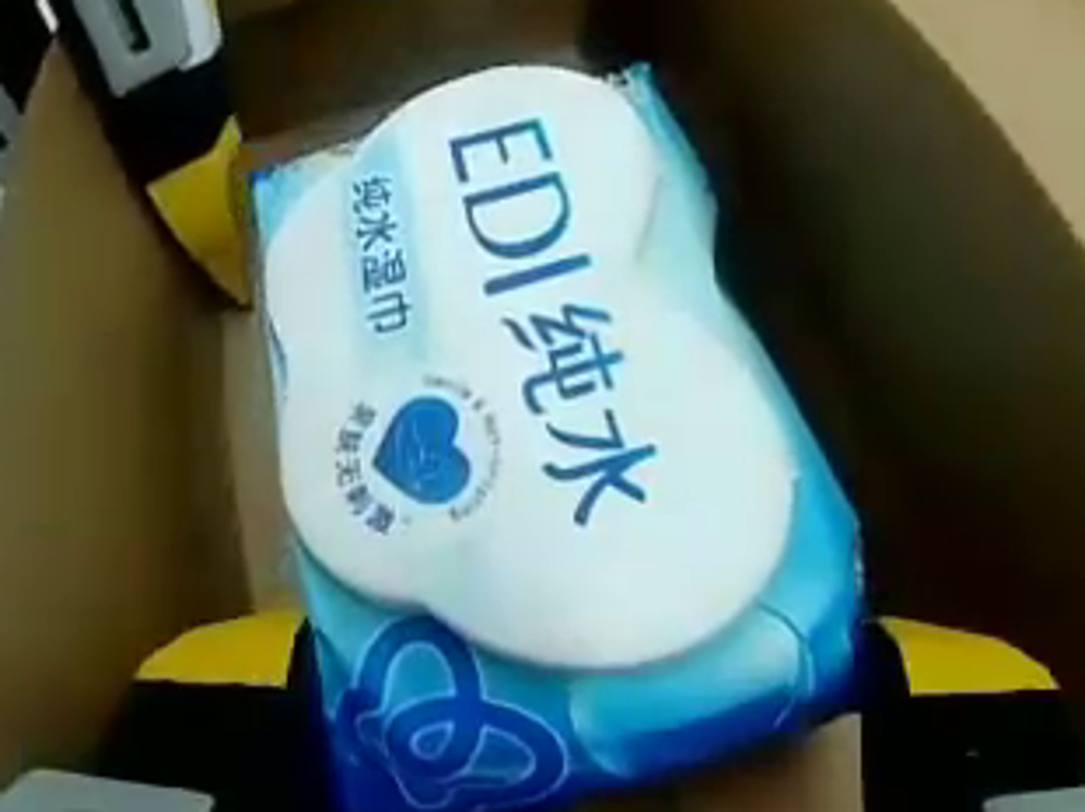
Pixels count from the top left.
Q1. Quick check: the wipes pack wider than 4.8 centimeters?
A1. yes

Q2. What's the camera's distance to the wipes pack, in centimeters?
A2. 9.6

